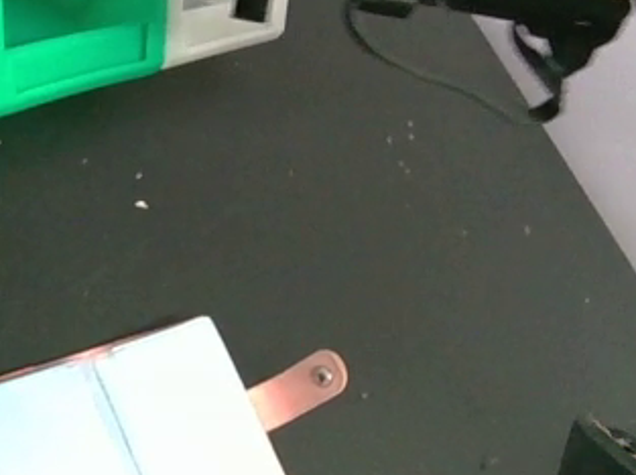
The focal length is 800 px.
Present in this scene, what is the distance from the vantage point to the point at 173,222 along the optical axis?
0.413 meters

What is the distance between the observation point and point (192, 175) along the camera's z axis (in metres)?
0.440

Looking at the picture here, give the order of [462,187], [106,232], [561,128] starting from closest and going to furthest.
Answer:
[106,232] < [462,187] < [561,128]

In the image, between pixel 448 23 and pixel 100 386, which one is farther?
pixel 448 23

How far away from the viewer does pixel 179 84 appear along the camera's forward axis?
470 mm

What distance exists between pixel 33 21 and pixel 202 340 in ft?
0.634

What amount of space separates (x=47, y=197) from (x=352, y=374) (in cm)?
19.2

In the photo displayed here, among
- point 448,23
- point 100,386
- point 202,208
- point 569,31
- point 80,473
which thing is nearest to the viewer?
point 569,31

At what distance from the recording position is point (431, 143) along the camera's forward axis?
63.2 cm

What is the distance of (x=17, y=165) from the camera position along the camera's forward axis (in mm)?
362

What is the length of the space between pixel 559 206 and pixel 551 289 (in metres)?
0.109

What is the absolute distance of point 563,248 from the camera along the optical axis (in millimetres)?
688

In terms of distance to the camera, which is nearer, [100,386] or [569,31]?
[569,31]

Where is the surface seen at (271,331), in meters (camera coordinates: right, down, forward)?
(-0.025, 0.049, 0.423)

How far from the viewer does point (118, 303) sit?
1.200ft

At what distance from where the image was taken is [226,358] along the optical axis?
1.238ft

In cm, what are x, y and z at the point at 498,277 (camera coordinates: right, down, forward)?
(12.6, 2.7, 60.0)

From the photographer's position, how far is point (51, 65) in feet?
1.150

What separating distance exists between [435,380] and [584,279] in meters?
0.244

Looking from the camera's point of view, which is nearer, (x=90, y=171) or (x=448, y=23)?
(x=90, y=171)

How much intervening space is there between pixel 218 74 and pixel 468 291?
22.4 centimetres

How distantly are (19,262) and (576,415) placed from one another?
1.314ft

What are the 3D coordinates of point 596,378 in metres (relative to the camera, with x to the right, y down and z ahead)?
(0.198, 0.101, 0.621)
